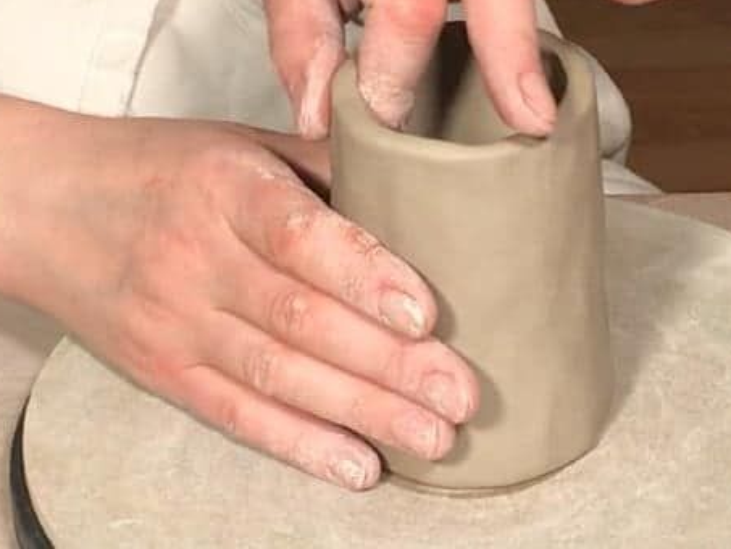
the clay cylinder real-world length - 119 millimeters
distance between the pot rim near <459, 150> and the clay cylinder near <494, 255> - 32 millimeters
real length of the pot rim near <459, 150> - 69 millimeters
